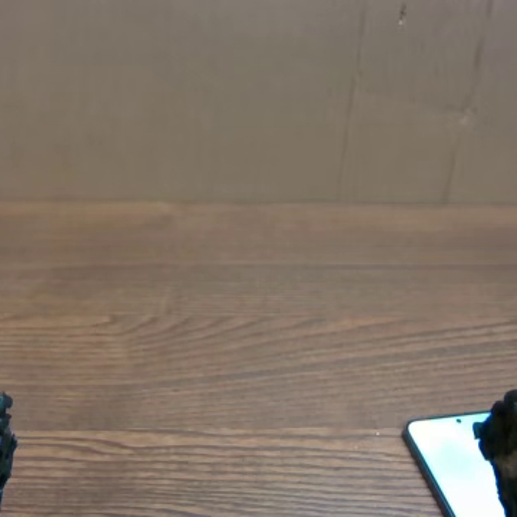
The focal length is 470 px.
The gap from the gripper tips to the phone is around 25 cm.
